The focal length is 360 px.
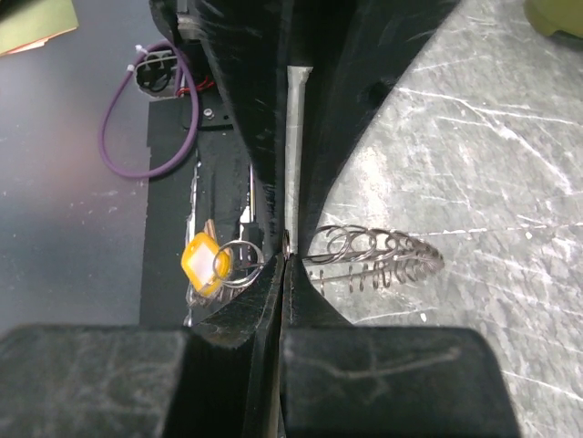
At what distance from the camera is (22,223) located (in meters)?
0.412

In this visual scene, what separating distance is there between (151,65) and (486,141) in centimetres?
42.9

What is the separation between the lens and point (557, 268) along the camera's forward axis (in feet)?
1.176

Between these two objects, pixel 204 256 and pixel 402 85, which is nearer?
pixel 204 256

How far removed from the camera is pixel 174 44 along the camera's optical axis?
38.7 centimetres

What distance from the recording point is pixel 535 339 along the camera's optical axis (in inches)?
13.35

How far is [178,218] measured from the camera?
0.399 meters

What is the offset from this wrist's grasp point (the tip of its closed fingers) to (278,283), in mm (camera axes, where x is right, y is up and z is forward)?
(-1, -2, -40)

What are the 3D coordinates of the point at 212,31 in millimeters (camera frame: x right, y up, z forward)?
(-19, 40, 78)

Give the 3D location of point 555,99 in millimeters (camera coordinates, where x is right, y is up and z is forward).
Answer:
(305, 140, 420)

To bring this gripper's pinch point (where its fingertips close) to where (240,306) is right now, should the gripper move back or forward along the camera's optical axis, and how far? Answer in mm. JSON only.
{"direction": "back", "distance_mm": 59}

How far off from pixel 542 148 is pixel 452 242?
15.7 centimetres

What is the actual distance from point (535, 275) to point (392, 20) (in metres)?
0.371

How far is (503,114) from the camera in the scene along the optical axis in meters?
0.419

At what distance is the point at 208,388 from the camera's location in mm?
42

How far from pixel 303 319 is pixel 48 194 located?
0.455 metres

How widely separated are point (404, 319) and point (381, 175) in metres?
0.157

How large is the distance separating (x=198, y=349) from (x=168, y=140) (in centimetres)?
43.4

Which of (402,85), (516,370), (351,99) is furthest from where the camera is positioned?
(402,85)

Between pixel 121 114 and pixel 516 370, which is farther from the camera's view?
pixel 121 114

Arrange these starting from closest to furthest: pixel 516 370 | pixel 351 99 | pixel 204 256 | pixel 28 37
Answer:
pixel 351 99
pixel 204 256
pixel 516 370
pixel 28 37

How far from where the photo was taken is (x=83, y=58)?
48.6 centimetres

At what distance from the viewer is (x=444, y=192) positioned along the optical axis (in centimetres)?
39.3

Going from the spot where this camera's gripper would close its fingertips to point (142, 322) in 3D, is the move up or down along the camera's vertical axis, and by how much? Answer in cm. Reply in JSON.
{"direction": "down", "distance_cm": 8.9}

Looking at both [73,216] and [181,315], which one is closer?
[181,315]

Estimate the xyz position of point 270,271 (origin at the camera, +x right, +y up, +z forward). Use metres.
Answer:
(-0.009, -0.018, 0.121)

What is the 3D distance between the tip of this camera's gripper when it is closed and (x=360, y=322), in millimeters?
233
